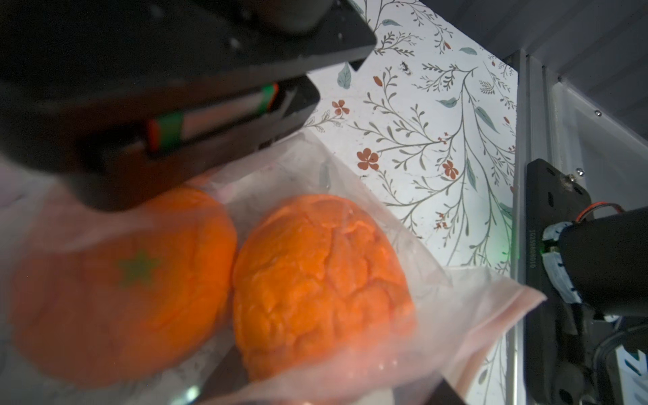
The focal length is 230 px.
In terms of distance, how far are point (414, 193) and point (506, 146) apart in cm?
13.8

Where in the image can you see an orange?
[122, 280]

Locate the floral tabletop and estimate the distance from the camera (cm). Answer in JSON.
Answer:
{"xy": [438, 122], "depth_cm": 21.0}

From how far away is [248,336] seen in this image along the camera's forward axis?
0.231 ft

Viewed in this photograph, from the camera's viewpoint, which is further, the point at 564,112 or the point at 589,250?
the point at 564,112

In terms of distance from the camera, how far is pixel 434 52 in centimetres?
25.2

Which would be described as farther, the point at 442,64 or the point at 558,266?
the point at 442,64

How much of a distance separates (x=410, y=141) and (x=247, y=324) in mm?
175

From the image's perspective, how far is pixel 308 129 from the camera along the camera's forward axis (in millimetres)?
162

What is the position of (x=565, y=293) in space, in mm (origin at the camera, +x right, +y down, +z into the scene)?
(175, 62, 164)

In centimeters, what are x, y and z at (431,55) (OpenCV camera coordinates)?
(11.8, -15.0, 24.8)

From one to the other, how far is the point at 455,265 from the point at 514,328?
0.056 m

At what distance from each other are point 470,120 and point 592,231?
125 millimetres

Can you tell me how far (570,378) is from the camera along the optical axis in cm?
14.5

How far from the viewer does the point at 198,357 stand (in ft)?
0.329

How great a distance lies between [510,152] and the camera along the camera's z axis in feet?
0.751

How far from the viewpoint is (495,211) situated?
0.192 metres

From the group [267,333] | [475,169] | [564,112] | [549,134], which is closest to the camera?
[267,333]

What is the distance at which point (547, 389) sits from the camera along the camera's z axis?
13.9 centimetres
